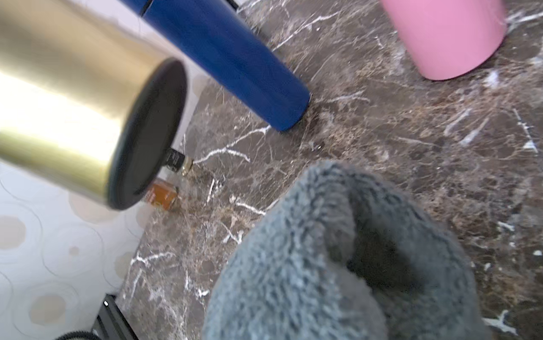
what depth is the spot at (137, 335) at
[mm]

The camera is 435 millimetres from the spot at (137, 335).

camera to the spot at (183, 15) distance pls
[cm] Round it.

It's 27 centimetres away.

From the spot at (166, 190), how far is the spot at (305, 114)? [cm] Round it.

The distance is about 32 centimetres.

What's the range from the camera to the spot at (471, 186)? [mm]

Looks like 189 millimetres.

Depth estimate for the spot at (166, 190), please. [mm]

Around 538 millimetres.

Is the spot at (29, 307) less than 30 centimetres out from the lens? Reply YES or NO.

NO.

